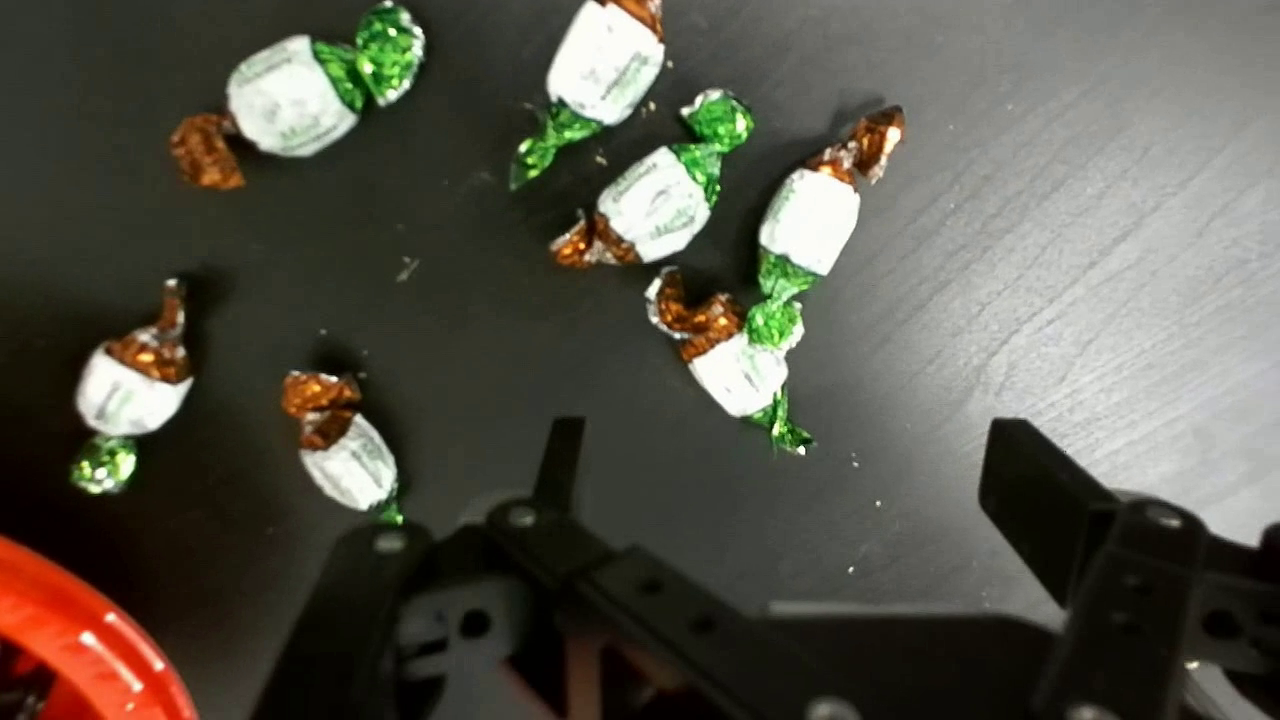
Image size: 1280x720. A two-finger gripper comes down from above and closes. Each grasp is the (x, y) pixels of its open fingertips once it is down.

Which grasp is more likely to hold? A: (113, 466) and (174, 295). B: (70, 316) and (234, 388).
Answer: B

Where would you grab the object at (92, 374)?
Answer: [[65, 311], [241, 394]]

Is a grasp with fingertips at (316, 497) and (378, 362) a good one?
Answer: Yes

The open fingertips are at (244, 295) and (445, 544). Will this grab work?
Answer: Yes

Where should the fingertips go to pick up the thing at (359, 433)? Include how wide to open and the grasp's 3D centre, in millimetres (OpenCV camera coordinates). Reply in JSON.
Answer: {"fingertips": [[273, 460], [416, 413]], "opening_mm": 42, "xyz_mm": [-82, 21, 200]}

